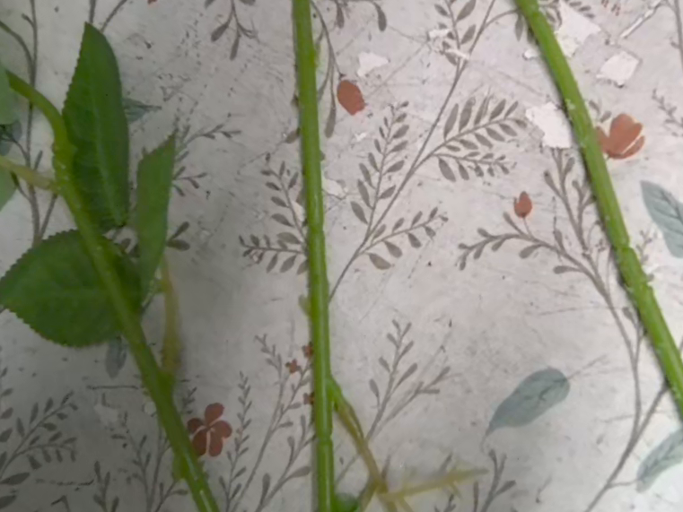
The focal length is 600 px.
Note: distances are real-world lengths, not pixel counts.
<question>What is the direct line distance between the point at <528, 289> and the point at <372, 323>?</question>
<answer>4.5 centimetres</answer>
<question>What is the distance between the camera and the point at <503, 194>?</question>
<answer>16.6 centimetres</answer>
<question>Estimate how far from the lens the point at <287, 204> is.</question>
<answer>18.6 centimetres</answer>
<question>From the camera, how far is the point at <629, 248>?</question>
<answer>15.2 centimetres</answer>
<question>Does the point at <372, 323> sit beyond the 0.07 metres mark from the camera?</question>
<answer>yes</answer>
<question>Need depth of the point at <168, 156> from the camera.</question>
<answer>19.9 centimetres</answer>
